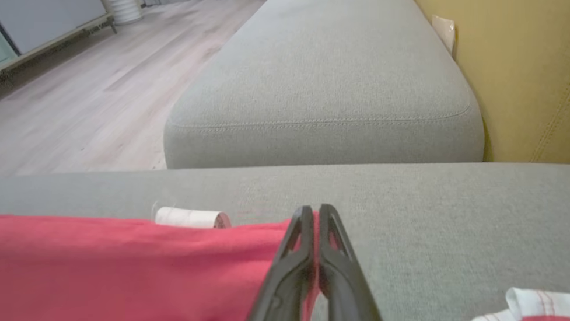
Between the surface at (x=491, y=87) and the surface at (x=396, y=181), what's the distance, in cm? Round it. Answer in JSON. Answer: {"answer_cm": 31}
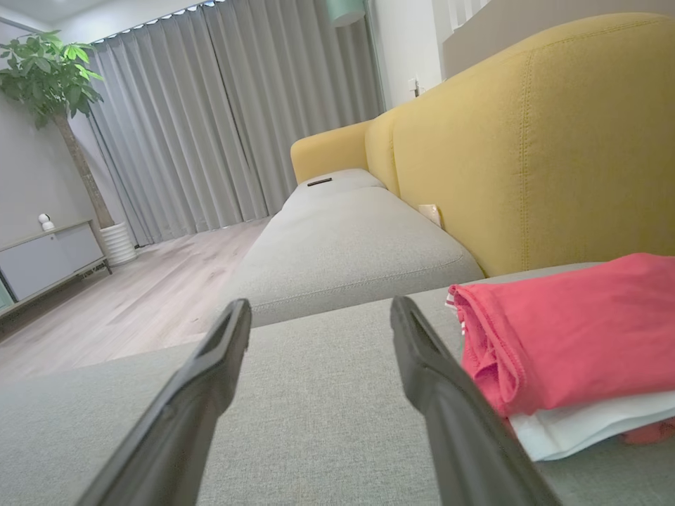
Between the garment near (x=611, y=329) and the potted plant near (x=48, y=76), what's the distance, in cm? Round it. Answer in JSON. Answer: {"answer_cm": 373}
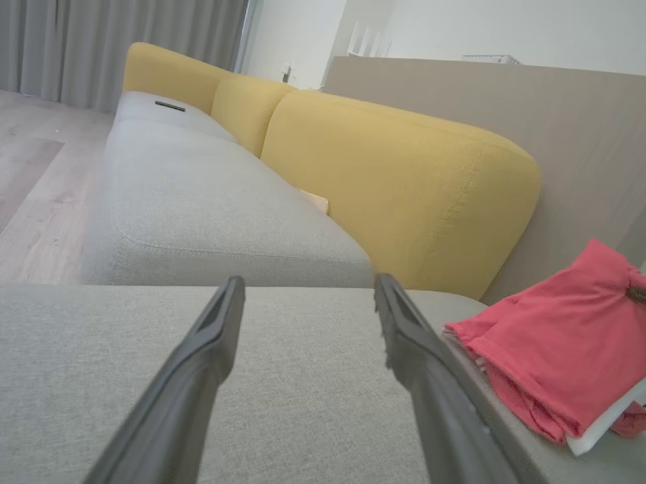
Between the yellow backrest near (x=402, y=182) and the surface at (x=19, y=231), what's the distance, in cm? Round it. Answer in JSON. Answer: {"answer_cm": 112}
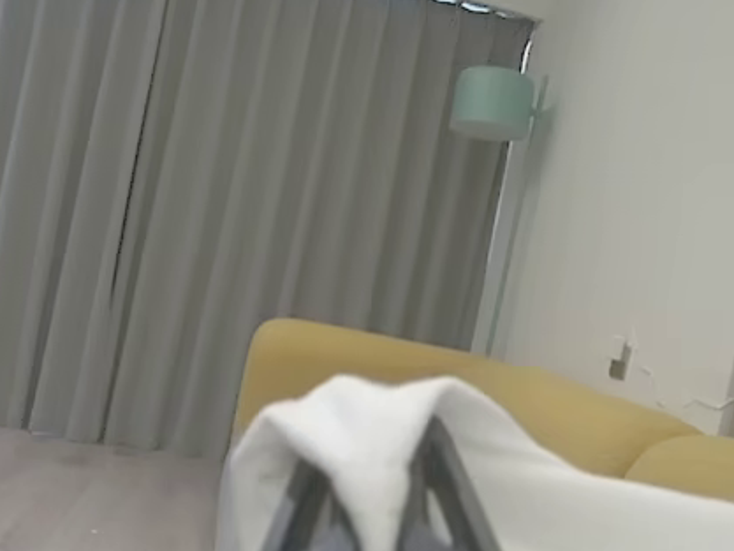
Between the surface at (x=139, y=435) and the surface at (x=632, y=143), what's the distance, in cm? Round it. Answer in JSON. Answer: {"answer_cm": 220}
